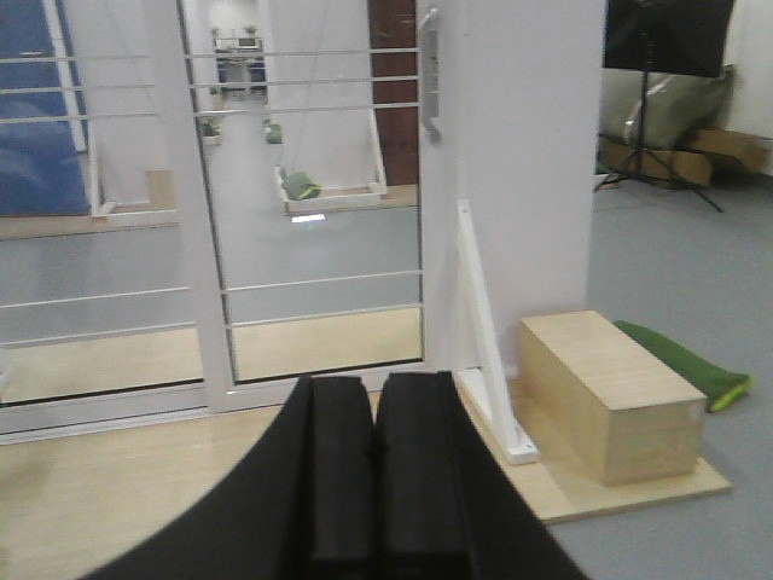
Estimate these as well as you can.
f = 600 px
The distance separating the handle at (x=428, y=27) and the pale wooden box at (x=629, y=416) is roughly 1.03 metres.
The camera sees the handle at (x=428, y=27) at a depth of 1.46 metres.
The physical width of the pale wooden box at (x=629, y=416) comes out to 0.31 metres.
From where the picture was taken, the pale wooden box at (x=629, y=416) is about 1.36 metres away.
